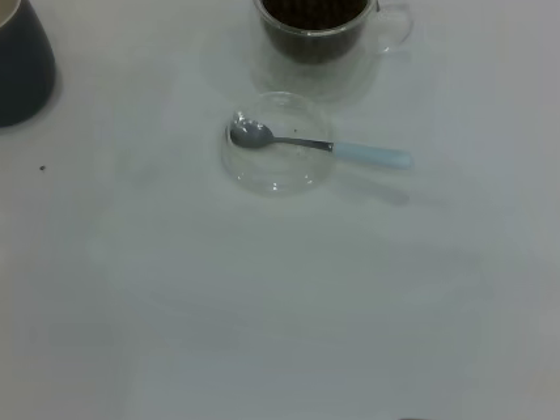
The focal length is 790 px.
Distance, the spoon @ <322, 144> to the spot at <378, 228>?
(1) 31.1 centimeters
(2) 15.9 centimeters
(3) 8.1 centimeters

(3) 8.1 centimeters

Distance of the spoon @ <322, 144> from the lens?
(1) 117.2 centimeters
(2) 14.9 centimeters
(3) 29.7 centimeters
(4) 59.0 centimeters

(4) 59.0 centimeters

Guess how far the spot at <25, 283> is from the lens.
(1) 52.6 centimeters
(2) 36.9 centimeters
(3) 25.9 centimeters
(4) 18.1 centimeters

(1) 52.6 centimeters

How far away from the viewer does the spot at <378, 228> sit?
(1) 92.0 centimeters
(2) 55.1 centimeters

(2) 55.1 centimeters

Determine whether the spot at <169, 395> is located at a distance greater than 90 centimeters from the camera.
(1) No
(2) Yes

(1) No

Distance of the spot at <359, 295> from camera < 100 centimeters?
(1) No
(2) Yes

(2) Yes

